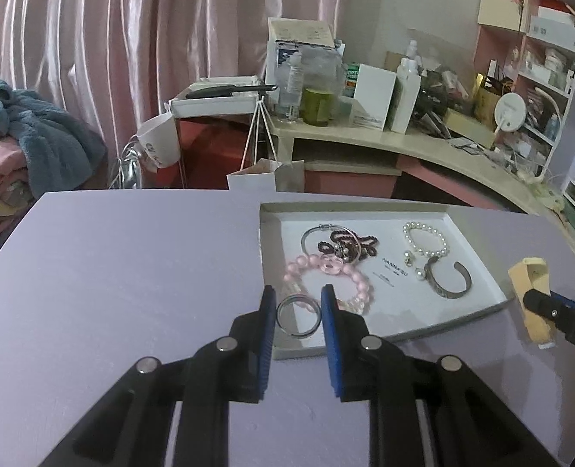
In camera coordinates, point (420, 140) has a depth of 73 cm.
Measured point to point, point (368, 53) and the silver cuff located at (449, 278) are 95 cm apart.
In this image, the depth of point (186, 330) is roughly 22 cm.
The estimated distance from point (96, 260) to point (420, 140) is 87 cm.
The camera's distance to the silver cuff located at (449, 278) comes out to 29 cm.
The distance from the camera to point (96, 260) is 27 cm.
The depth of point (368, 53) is 84 cm.
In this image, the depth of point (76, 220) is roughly 31 cm.
